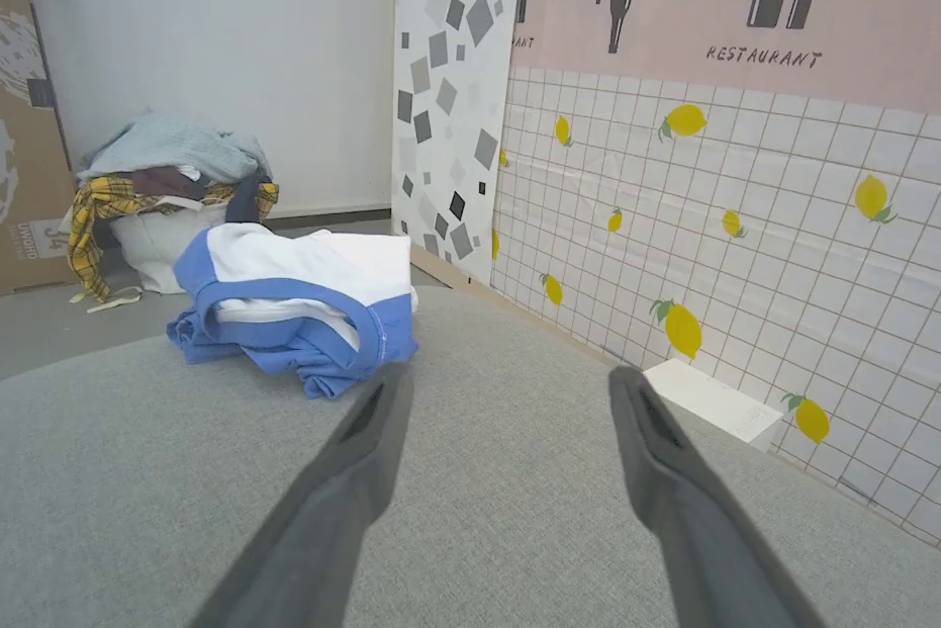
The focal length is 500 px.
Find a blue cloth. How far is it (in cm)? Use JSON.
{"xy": [159, 140], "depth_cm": 117.8}
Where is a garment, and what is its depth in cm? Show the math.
Pixel: (303, 301)
Opposite edges: (193, 303), (412, 322)
Apparent size = √((412 − 193)² + (322 − 303)²) = 220 px
Actual size ≈ 16.5 cm
Depth = focal length × actual size ÷ apparent size = 500 × 16.5 ÷ 220 = 37.5 cm
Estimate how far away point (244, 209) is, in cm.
129.7
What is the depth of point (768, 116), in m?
0.743
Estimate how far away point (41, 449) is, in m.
0.329
